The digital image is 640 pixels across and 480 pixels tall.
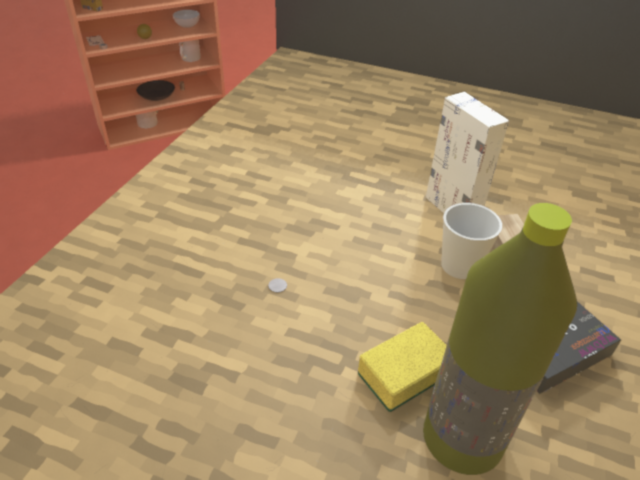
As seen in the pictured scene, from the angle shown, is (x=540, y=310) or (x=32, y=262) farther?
(x=32, y=262)

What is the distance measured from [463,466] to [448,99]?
490mm

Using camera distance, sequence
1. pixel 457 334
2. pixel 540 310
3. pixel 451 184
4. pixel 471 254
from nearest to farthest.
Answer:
1. pixel 540 310
2. pixel 457 334
3. pixel 471 254
4. pixel 451 184

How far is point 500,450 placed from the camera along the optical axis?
55.5cm

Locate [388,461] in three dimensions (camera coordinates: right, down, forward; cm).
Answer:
(7.2, 23.2, 58.8)

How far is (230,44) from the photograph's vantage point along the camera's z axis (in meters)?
3.175

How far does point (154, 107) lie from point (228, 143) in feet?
4.773

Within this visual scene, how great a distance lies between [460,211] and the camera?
2.574ft

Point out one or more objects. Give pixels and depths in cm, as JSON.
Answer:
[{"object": "cup", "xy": [470, 226], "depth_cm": 79.8}, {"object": "bottle", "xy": [501, 343], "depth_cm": 44.0}]

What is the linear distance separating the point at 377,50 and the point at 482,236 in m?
0.640

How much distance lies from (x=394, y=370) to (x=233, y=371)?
19.0cm

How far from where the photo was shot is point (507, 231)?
2.636 feet

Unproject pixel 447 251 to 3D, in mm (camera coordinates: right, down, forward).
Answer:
(175, 16, 769)

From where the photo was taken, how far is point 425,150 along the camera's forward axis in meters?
1.032

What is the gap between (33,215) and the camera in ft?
6.652

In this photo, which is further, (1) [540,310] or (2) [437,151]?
(2) [437,151]

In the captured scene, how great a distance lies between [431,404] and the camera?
57.6 centimetres

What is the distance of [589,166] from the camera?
100.8 cm
